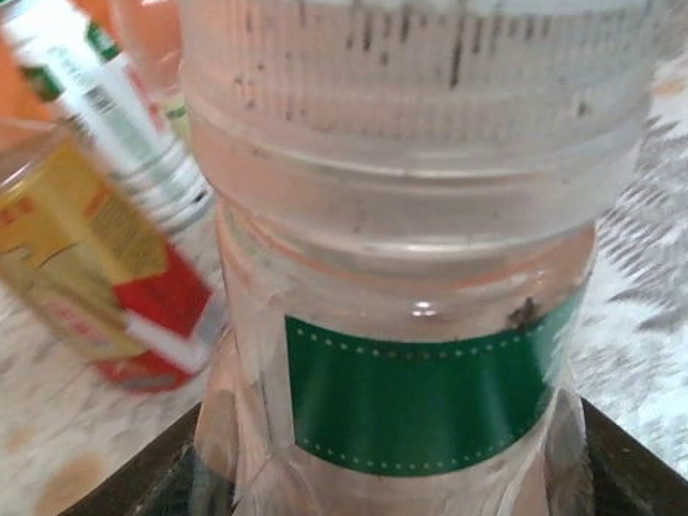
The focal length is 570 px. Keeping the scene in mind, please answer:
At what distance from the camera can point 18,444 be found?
13.85 inches

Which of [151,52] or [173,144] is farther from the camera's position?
[173,144]

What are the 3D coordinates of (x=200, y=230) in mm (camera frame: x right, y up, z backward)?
(-106, 21, -433)

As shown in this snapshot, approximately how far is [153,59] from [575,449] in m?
0.28

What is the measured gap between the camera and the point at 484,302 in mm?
66

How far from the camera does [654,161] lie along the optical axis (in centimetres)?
29.0

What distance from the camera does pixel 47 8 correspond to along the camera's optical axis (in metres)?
0.35

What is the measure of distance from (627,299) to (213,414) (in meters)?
0.21

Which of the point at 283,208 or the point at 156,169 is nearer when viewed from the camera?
the point at 283,208

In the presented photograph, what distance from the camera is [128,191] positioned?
418 mm

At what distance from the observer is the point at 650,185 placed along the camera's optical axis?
0.925 ft

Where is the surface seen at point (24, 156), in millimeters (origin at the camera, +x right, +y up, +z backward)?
(-135, 44, -248)

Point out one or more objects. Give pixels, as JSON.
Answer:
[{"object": "clear bottle", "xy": [411, 402]}]

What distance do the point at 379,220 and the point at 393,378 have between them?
0.02 m

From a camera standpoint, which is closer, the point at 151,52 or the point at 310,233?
the point at 310,233

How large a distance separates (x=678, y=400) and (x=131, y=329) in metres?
0.24

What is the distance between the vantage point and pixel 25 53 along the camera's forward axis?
0.35m

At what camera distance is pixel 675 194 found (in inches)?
10.67
